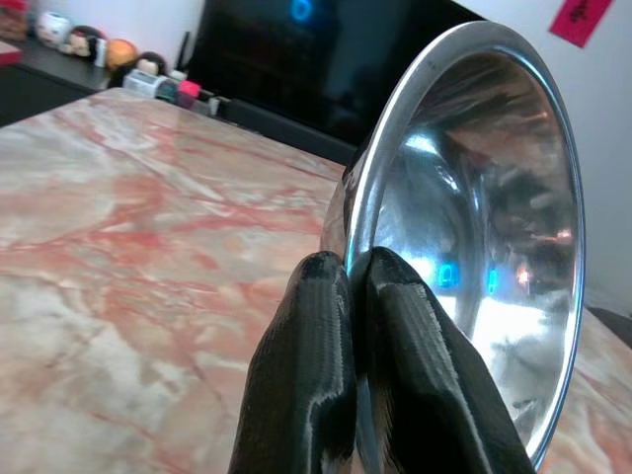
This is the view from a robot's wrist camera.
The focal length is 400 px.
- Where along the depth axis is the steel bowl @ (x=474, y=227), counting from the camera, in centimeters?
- Looks like 19.4 centimeters.
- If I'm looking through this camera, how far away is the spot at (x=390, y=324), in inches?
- About 2.7 inches.
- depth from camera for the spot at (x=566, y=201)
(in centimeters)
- It's roughly 19.0 centimeters from the lens.
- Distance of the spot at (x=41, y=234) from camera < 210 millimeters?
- Nope
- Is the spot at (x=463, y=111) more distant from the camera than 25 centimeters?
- Nope
